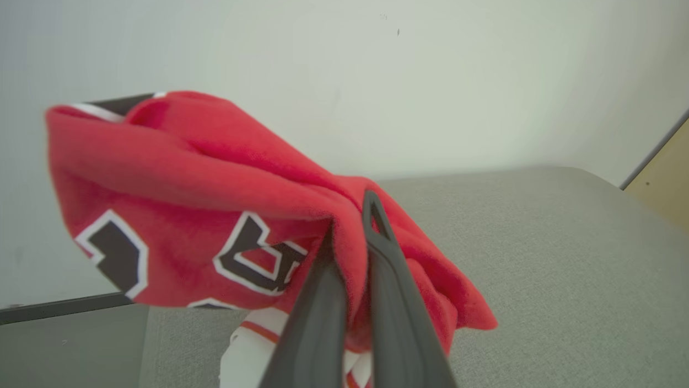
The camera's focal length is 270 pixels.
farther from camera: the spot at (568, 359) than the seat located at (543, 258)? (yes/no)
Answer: No.
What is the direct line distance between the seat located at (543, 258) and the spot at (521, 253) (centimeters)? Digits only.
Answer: 3.3
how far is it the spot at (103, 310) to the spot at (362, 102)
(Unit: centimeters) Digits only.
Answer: 61.7
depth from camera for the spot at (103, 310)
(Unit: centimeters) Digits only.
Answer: 51.1
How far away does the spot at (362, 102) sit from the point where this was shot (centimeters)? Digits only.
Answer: 41.5
